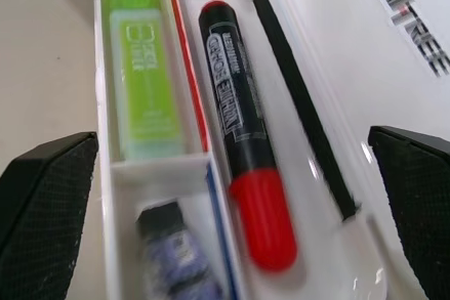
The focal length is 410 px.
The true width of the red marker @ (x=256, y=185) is 0.017 m.
